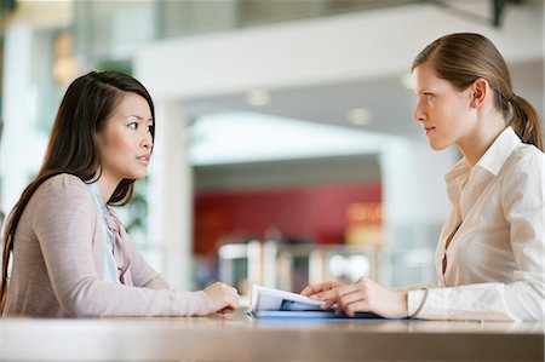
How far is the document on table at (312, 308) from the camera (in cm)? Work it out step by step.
Endpoints: (252, 291), (380, 318)
Actual span ≈ 25.0 cm
Span in pixels = √((380 - 252)² + (318 - 291)²) = 131 px
Focal length ≈ 1460 px
Distance = focal length × actual span / span in pixels = 1460 × 25.0 / 131 = 278.6 cm
